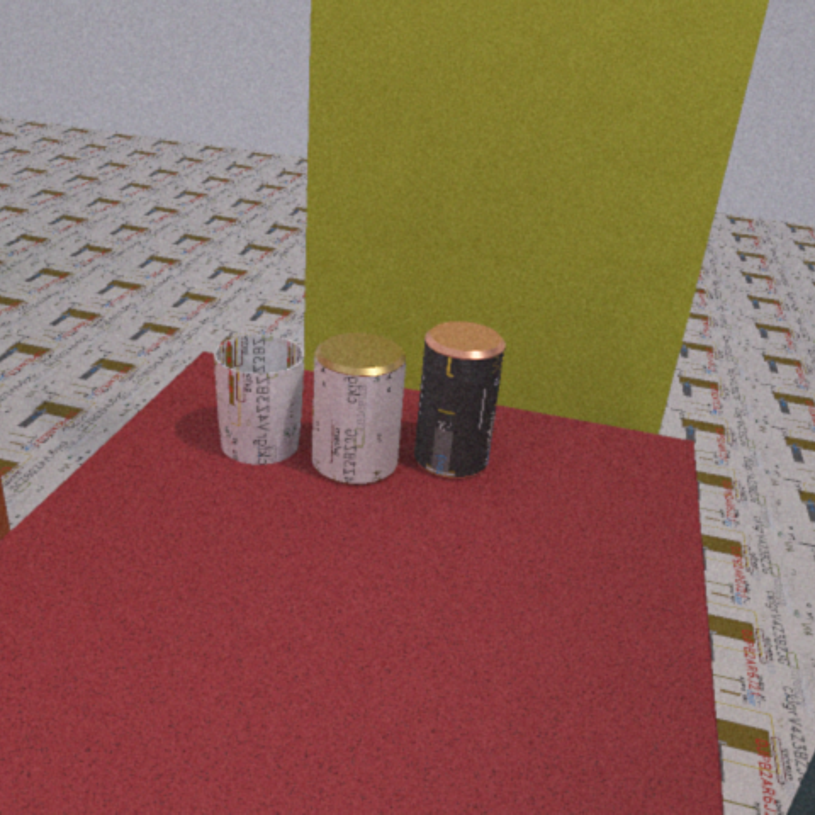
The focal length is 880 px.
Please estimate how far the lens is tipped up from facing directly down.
61 degrees
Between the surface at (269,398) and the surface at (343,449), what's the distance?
2.9 inches
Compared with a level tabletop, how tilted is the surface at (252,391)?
89 degrees
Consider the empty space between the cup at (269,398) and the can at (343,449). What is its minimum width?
0.6 inches
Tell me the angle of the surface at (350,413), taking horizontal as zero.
90 degrees
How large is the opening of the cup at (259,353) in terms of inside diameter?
2.8 inches
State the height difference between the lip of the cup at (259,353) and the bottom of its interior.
3.4 inches
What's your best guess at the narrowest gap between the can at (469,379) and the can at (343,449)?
0.6 inches
